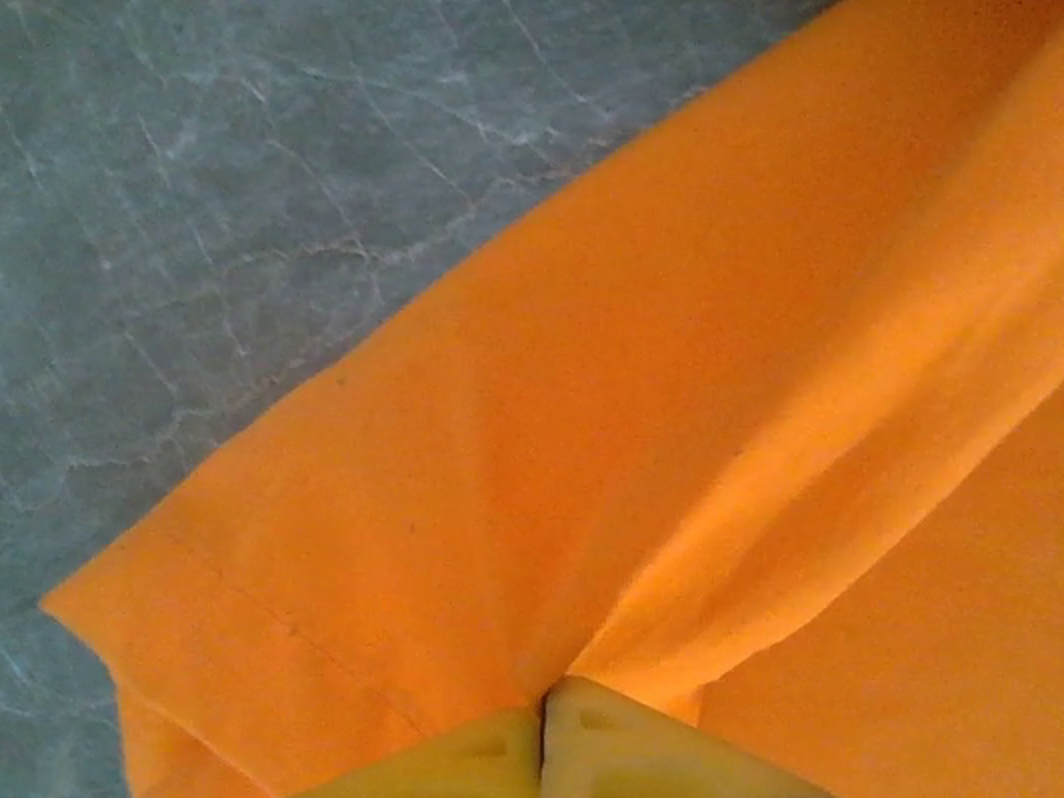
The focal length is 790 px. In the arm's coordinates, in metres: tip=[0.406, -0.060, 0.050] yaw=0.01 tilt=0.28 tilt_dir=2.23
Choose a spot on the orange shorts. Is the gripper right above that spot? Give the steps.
Orange shorts: at (703, 411)
Spot straight below the gripper: (550, 698)
Offset right in the image: about 0.018 m
Offset up in the image: about 0.033 m
Image right, in the arm's axes = (cos(yaw), sin(yaw)) = (cos(0.01), sin(0.01)) = (1.000, 0.010)
Image up, in the arm's axes = (-sin(yaw), cos(yaw)) = (-0.010, 1.000)
Move = offset right * image right + offset up * image up = 0.018 * (1.000, 0.010) + 0.033 * (-0.010, 1.000) = (0.018, 0.033) m
New position = tip + move = (0.406, -0.060) + (0.018, 0.033) = (0.424, -0.027) m
Distance to move = sqrt(0.018^2 + 0.033^2) = 0.038 m
Lined up (within 0.02 m)? 0.038 >= 0.02, so no
